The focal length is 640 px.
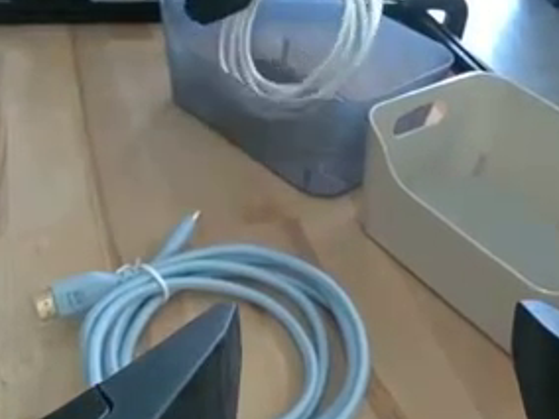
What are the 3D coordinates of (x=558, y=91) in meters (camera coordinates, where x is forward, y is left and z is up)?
(2.508, -1.125, 0.476)

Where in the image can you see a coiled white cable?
(294, 6)

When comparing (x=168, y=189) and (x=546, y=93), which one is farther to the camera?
(x=546, y=93)

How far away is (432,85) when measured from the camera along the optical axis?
422 millimetres

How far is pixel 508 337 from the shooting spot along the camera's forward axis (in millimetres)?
347

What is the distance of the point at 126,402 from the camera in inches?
2.82

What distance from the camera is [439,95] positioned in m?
0.431

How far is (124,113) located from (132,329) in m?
0.220

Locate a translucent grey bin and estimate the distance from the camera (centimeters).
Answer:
(294, 126), 43.1 centimeters

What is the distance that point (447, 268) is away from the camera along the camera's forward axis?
365mm

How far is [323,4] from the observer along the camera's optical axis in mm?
525

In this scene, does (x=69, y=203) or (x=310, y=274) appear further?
(x=69, y=203)

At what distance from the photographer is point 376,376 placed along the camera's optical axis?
13.25 inches

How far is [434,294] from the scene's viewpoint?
38.8 centimetres

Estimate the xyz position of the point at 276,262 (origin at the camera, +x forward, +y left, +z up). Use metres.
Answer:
(0.370, 0.001, -0.031)

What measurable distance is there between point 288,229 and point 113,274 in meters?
0.121

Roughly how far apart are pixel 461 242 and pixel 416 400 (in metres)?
0.089

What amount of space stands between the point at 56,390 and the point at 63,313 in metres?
0.040

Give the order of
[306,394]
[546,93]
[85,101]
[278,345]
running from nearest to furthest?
[306,394] < [278,345] < [85,101] < [546,93]
